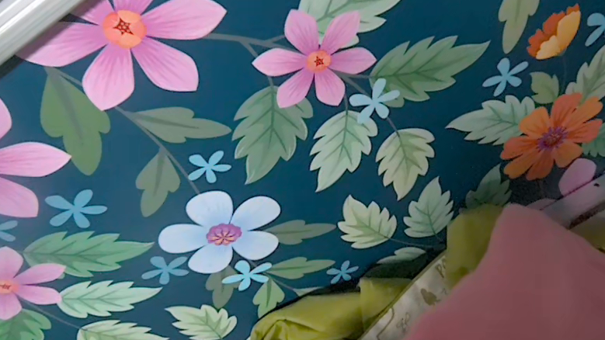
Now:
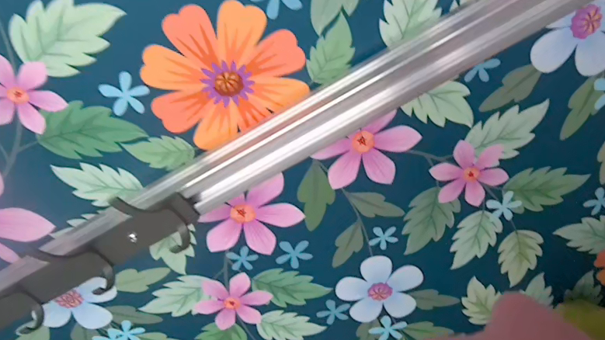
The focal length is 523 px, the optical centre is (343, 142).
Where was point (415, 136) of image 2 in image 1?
[213, 10]
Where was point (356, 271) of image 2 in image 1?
[182, 216]
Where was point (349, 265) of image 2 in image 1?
[169, 210]
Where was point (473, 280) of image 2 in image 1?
[349, 200]
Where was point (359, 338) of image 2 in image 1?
[212, 291]
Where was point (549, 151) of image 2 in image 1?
[430, 14]
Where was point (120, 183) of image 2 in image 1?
out of view
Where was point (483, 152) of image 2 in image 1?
[331, 25]
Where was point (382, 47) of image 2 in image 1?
out of view
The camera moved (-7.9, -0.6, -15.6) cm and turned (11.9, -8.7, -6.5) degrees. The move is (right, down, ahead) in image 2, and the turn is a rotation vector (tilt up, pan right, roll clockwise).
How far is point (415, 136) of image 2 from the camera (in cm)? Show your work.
Match in image 1: (213, 10)
Lens distortion: small, but non-square pixels can throw off triangulation
Depth: about 43.2 cm
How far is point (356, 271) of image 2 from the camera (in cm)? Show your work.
Match in image 1: (182, 216)
Lens distortion: small, but non-square pixels can throw off triangulation
Depth: about 51.3 cm
